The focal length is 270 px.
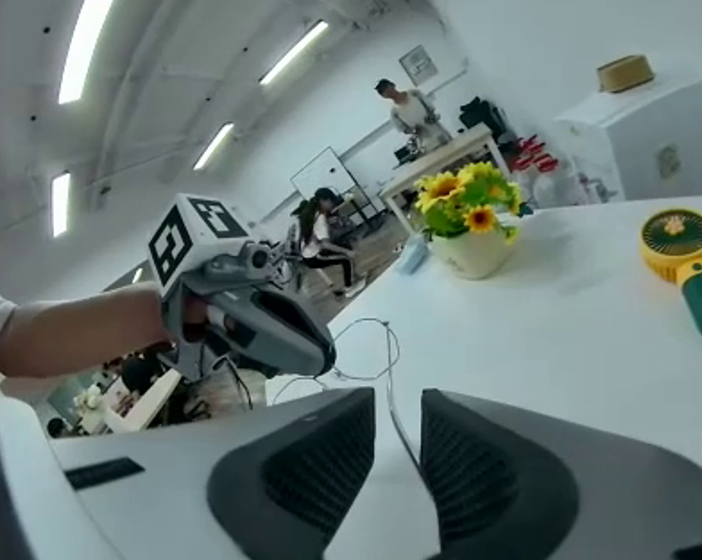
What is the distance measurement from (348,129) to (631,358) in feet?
18.603

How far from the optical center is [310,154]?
5.391 metres

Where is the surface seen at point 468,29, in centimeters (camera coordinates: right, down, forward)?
(109.5, -257.9, 194.4)

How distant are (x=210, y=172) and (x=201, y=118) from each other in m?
1.657

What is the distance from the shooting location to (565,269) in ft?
0.902

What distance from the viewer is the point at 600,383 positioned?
0.521 feet

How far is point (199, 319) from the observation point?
23.1 cm

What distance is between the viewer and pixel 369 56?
409.0 cm

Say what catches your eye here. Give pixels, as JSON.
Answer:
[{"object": "glasses", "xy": [366, 344]}]

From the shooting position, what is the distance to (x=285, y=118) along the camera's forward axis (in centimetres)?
513.6

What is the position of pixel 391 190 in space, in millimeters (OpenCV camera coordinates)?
(341, -789, 2286)

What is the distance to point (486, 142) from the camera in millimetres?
1756

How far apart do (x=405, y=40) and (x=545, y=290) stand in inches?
219.79

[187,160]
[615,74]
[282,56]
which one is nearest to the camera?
[615,74]

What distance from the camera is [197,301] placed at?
0.729 ft

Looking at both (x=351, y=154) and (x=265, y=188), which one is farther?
(x=265, y=188)

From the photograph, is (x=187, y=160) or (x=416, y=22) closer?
(x=416, y=22)

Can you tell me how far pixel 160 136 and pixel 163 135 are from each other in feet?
0.245
